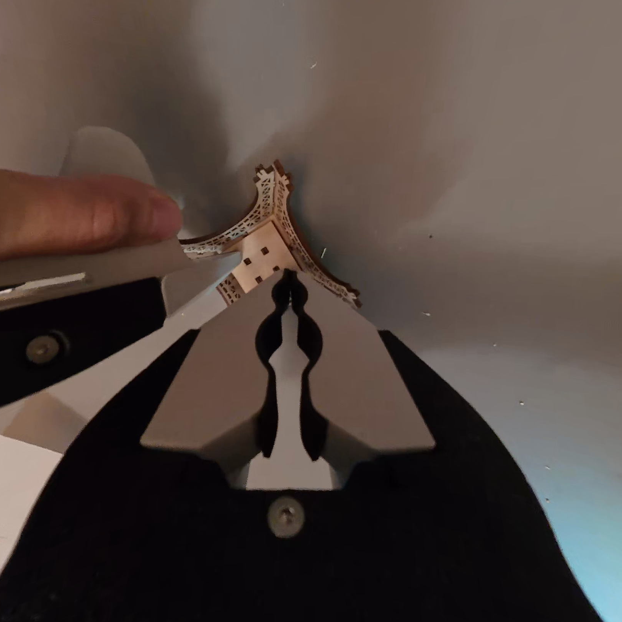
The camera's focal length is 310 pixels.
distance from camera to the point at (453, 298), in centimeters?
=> The point at (453, 298) sits about 16.7 centimeters away.
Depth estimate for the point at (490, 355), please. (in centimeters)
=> I'd say 18.2 centimeters.
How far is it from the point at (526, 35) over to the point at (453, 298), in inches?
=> Around 4.2 inches, point to point.
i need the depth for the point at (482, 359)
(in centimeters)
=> The point at (482, 359) sits about 18.3 centimeters away.
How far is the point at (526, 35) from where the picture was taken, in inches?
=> Roughly 4.6 inches.
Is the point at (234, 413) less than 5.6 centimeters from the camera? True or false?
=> false
